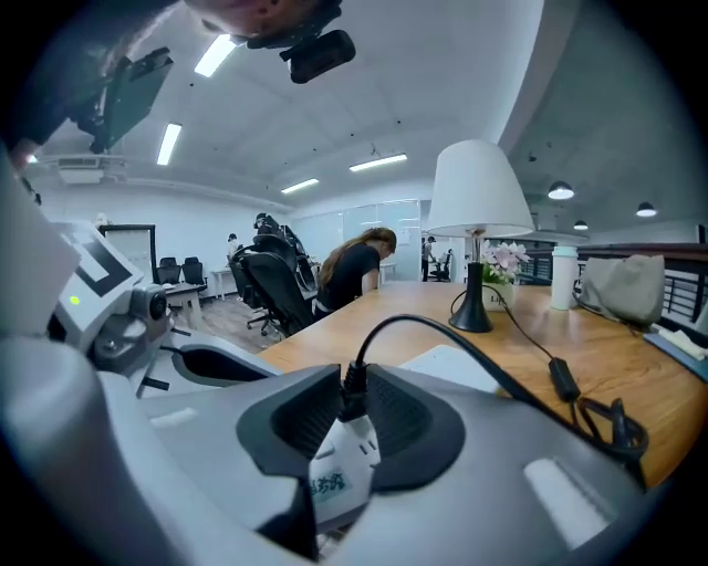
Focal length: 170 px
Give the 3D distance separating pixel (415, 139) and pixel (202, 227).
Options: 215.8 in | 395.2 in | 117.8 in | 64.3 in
215.8 in

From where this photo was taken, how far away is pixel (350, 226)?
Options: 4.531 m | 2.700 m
4.531 m

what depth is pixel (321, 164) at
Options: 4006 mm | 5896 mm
4006 mm

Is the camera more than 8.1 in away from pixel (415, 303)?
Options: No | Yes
Yes

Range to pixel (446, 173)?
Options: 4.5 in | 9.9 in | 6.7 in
9.9 in

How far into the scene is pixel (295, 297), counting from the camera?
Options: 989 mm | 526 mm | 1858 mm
526 mm

